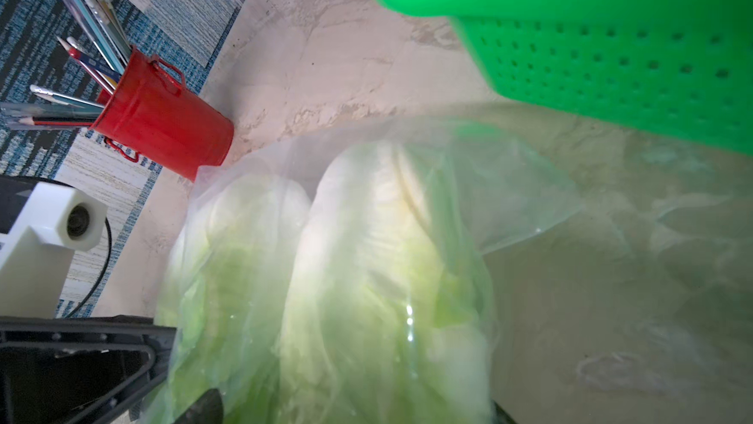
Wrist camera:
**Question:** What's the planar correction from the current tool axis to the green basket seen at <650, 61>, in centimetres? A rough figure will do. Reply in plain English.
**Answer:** Centering the claw on the green basket seen at <650, 61> means moving it 9 centimetres to the right and 10 centimetres up.

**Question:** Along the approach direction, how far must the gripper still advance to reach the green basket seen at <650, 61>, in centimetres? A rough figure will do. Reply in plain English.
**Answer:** Along the gripper's pointing direction, the green basket seen at <650, 61> lies ahead of the fingertips by 4 centimetres.

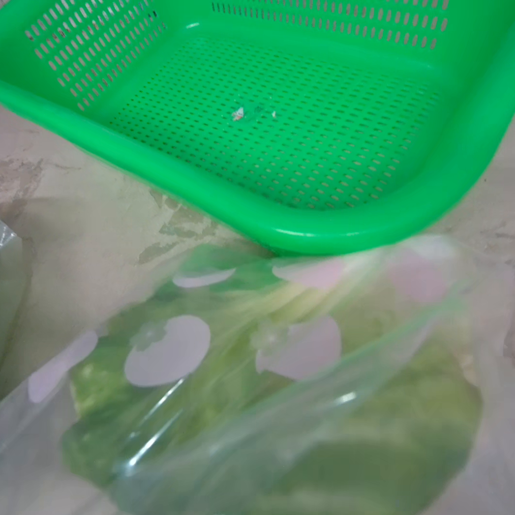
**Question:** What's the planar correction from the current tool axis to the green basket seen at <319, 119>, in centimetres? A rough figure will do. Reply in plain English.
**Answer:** Centering the claw on the green basket seen at <319, 119> means moving it 6 centimetres to the right and 8 centimetres up.

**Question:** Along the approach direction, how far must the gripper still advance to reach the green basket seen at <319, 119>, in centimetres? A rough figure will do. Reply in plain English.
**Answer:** Along the gripper's pointing direction, the green basket seen at <319, 119> lies ahead of the fingertips by 25 centimetres.

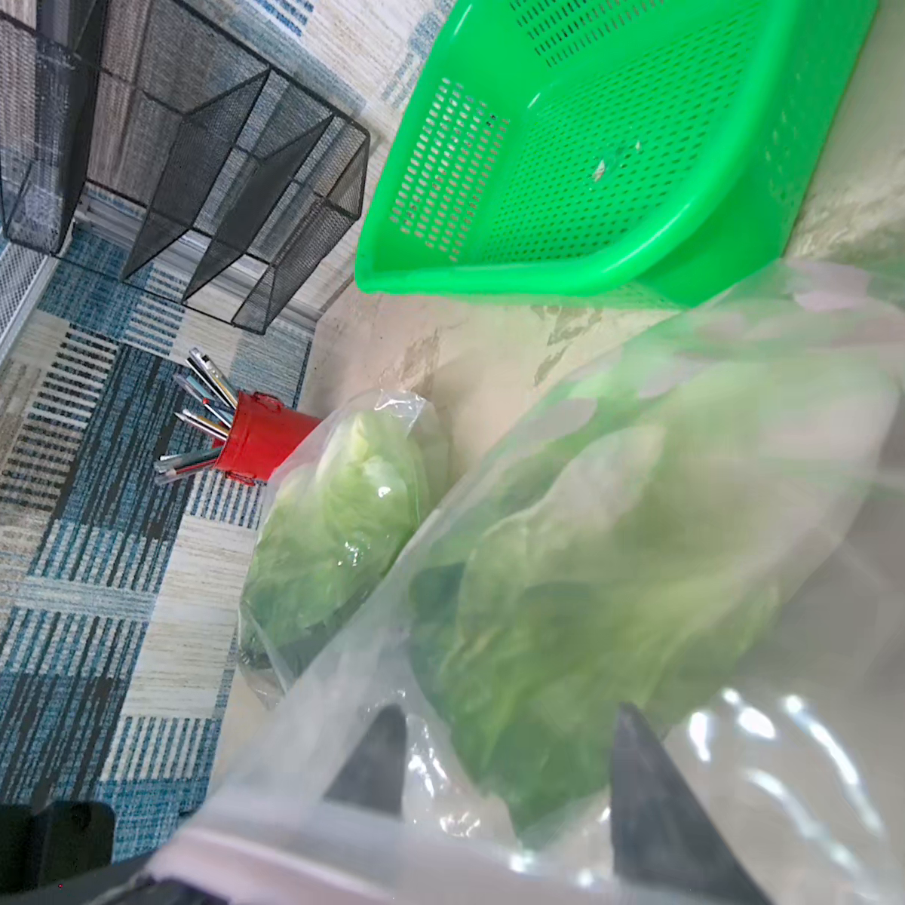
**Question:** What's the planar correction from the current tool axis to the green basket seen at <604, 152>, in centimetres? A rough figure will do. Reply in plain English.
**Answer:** Centering the claw on the green basket seen at <604, 152> means moving it 7 centimetres to the right and 10 centimetres up.

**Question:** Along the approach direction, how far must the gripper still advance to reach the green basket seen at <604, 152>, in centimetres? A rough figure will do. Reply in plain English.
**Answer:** Along the gripper's pointing direction, the green basket seen at <604, 152> lies ahead of the fingertips by 37 centimetres.

